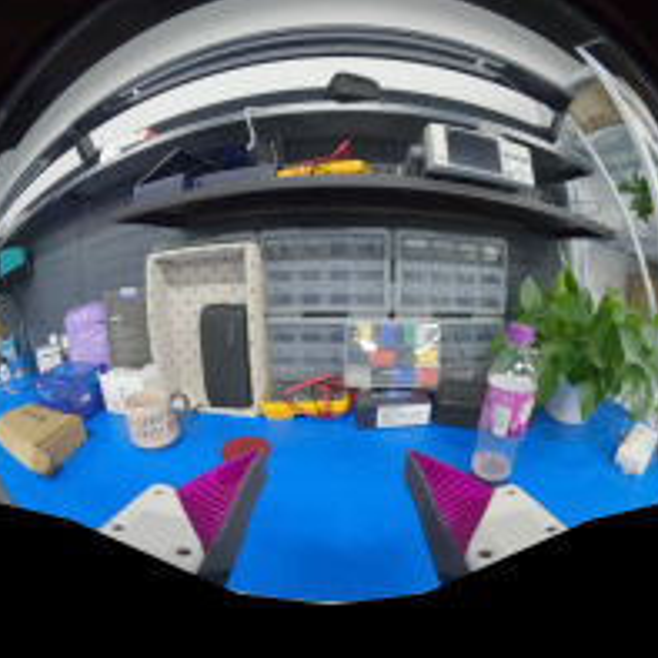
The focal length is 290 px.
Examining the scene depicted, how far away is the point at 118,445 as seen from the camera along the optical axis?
41.0 centimetres

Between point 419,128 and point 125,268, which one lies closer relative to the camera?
point 419,128

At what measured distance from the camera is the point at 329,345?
25.03 inches

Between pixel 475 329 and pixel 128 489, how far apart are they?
74.5cm

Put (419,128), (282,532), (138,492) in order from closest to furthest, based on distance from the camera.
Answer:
1. (282,532)
2. (138,492)
3. (419,128)

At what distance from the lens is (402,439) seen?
482 millimetres

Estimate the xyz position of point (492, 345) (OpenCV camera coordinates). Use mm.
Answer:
(331, 31, 526)

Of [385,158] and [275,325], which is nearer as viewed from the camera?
[275,325]

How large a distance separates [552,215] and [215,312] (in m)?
0.71

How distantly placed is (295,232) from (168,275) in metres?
0.31

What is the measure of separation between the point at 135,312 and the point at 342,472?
57.9 cm

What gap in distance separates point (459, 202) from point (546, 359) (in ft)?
1.11

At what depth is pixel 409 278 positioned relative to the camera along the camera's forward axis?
1.948 feet

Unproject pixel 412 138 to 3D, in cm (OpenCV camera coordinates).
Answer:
(21.1, -49.0, 60.8)

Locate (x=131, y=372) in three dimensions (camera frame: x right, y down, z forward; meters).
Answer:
(-0.456, 0.096, 0.557)

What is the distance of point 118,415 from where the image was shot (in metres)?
0.52

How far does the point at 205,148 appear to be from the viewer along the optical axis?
59.7cm

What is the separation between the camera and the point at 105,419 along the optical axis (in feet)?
1.62

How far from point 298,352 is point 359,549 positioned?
44.4 cm

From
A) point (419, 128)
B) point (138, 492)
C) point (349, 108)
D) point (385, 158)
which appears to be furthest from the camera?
point (385, 158)

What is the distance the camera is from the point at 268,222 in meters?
0.75

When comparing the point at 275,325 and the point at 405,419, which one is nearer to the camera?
the point at 405,419

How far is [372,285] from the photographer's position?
0.60 m
